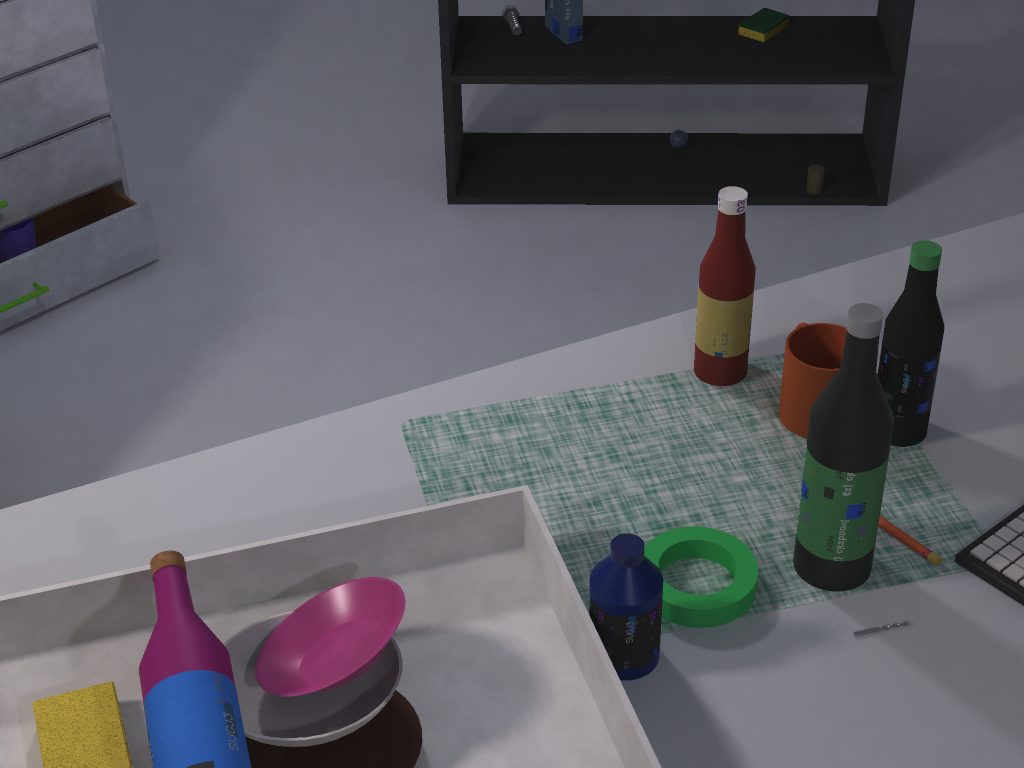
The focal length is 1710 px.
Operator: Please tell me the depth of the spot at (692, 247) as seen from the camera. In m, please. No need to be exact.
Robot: 3.3 m
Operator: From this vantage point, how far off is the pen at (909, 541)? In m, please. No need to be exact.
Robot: 1.7 m
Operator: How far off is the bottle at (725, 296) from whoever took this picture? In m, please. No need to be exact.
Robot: 1.8 m
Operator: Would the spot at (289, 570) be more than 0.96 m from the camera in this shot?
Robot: yes
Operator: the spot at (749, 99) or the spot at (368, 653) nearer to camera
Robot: the spot at (368, 653)
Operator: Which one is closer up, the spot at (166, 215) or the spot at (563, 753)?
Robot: the spot at (563, 753)
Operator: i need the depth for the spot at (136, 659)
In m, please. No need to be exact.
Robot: 1.6 m
